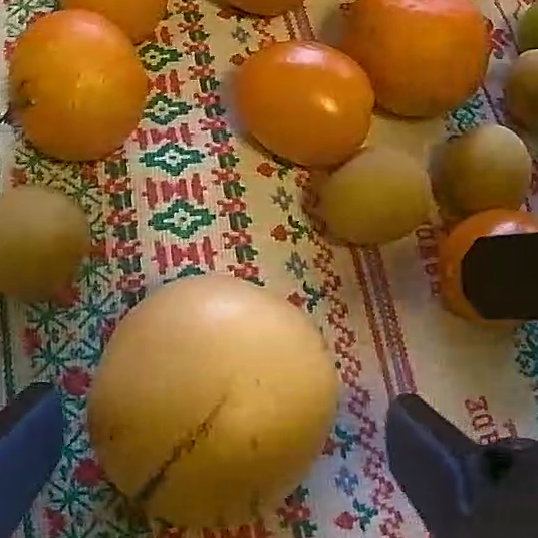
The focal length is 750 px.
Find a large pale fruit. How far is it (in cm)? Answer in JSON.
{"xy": [210, 412], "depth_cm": 13.8}
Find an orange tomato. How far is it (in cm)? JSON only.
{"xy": [305, 98], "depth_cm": 19.0}
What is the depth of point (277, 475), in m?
0.143
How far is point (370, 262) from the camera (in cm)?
20.0
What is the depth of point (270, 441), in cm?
14.1
